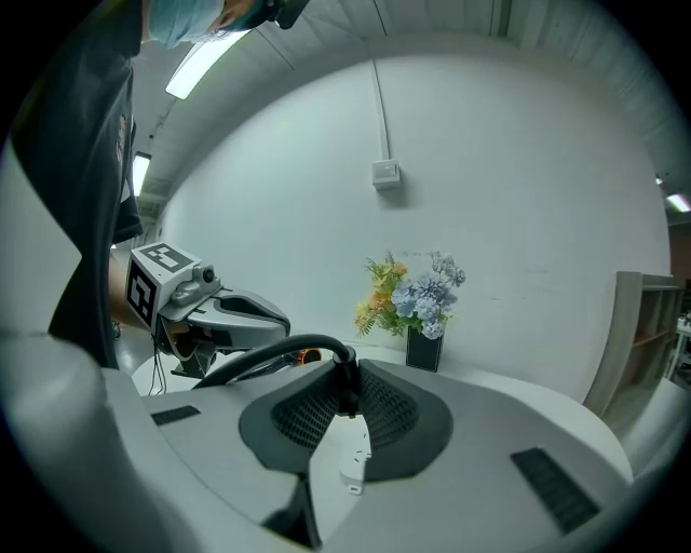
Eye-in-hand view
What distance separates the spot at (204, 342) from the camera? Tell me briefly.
The camera sees the spot at (204, 342) at a depth of 13.5 cm.

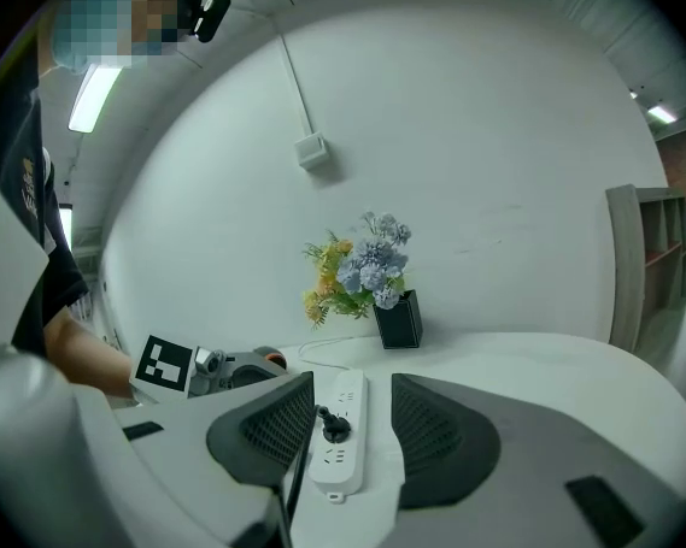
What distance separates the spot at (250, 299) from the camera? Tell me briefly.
The camera sees the spot at (250, 299) at a depth of 64.5 cm.

